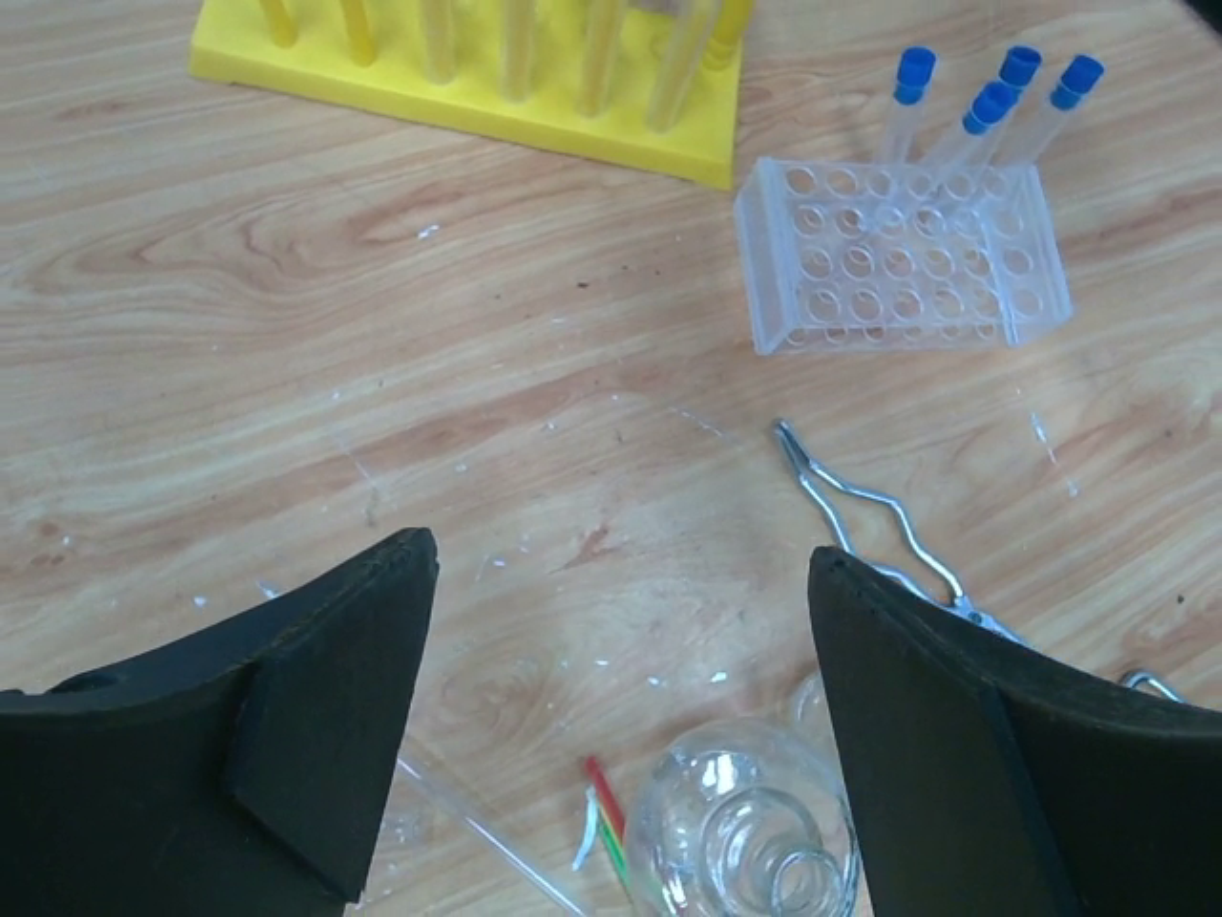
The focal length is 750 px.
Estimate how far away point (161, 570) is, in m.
0.266
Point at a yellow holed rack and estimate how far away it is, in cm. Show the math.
Pixel: (608, 81)
Endpoints: (194, 31), (735, 94)
Span in the image = sqrt((735 - 194)^2 + (94 - 31)^2) = 545 px
Real span: about 22.9 cm
Distance from the camera = focal length * real span / span in the image = 750 * 22.9 / 545 = 31.5 cm
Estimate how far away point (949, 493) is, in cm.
32.8
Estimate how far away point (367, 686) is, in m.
0.113
